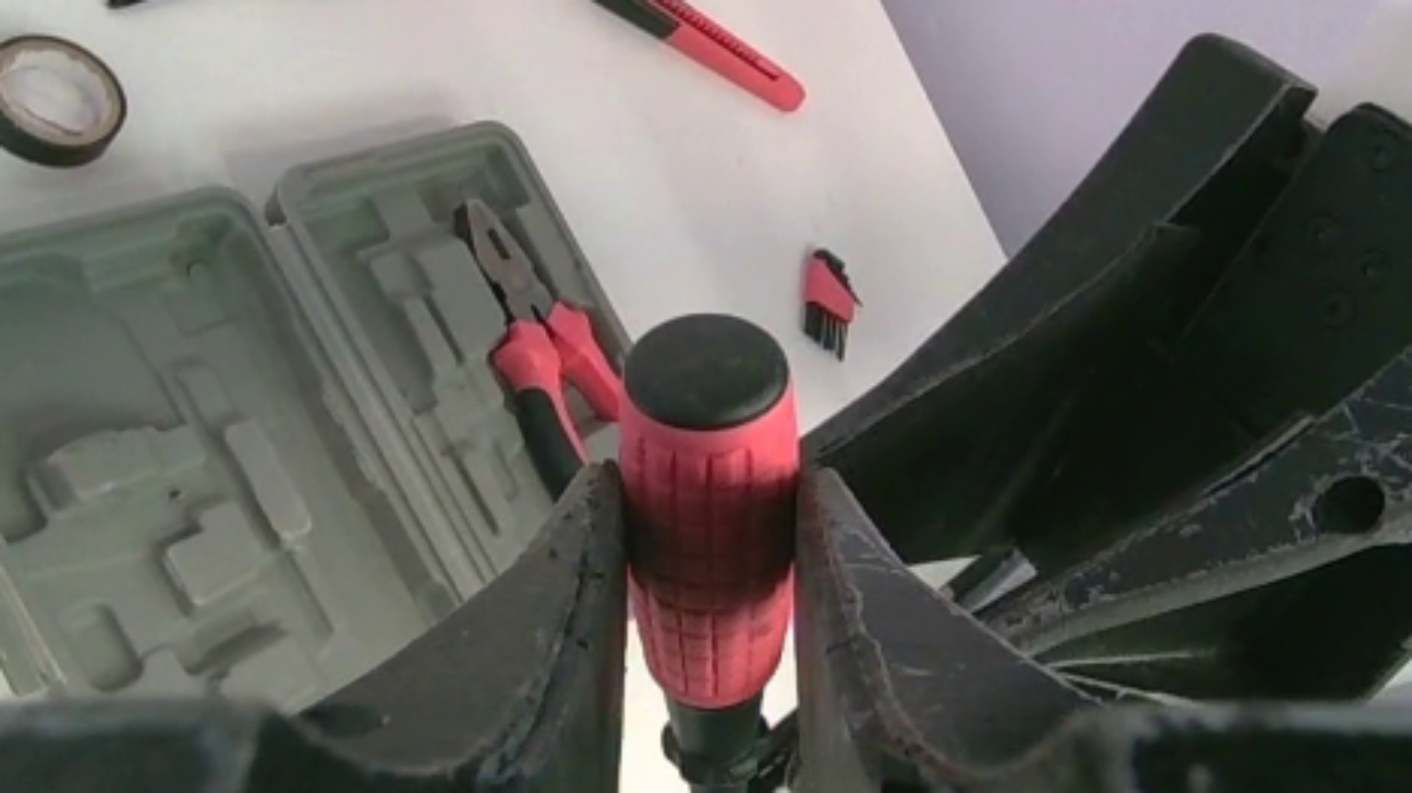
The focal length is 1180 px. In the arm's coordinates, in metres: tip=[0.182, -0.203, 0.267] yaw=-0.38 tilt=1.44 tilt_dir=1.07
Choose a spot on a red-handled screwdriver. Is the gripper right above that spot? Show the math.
Red-handled screwdriver: at (710, 447)
Spot straight below the gripper: (66, 777)
Gap right in the picture: about -0.017 m (measured in the arm's xy plane; from this camera angle, the point appears right of the landing spot)
Gap up in the picture: about -0.004 m
Picture right, in the arm's axes = (cos(yaw), sin(yaw)) = (cos(-0.38), sin(-0.38)) = (0.929, -0.371)
Picture up, in the arm's axes = (-sin(yaw), cos(yaw)) = (0.371, 0.929)
Move = gap right * picture right + gap up * picture up = -0.017 * (0.929, -0.371) + (-0.004) * (0.371, 0.929) = (-0.017, 0.003) m
Target = tip + move = (0.182, -0.203) + (-0.017, 0.003) = (0.165, -0.200) m
Distance to move = sqrt((-0.017)^2 + 0.003^2) = 0.017 m
Lined up (within 0.02 m)? 0.017 < 0.02, so yes
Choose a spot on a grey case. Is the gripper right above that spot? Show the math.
Grey case: at (215, 432)
Spot straight below the gripper: (66, 777)
Gap right in the picture: about 0.014 m
Gap up in the picture: about 0.106 m
Picture right, in the arm's axes = (cos(yaw), sin(yaw)) = (cos(-0.38), sin(-0.38)) = (0.929, -0.371)
Picture up, in the arm's axes = (-sin(yaw), cos(yaw)) = (0.371, 0.929)
Move = gap right * picture right + gap up * picture up = 0.014 * (0.929, -0.371) + 0.106 * (0.371, 0.929) = (0.052, 0.093) m
Target = tip + move = (0.182, -0.203) + (0.052, 0.093) = (0.234, -0.110) m
Distance to move = sqrt(0.052^2 + 0.093^2) = 0.107 m
Lined up (within 0.02 m)? 0.107 >= 0.02, so no
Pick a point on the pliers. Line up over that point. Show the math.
Pliers: at (550, 351)
Spot straight below the gripper: (66, 777)
Gap right in the picture: about 0.127 m
Gap up in the picture: about 0.172 m
Picture right, in the arm's axes = (cos(yaw), sin(yaw)) = (cos(-0.38), sin(-0.38)) = (0.929, -0.371)
Picture up, in the arm's axes = (-sin(yaw), cos(yaw)) = (0.371, 0.929)
Move = gap right * picture right + gap up * picture up = 0.127 * (0.929, -0.371) + 0.172 * (0.371, 0.929) = (0.182, 0.113) m
Target = tip + move = (0.182, -0.203) + (0.182, 0.113) = (0.364, -0.090) m
Distance to move = sqrt(0.182^2 + 0.113^2) = 0.214 m
Lined up already (within 0.02 m)? 0.214 >= 0.02, so no
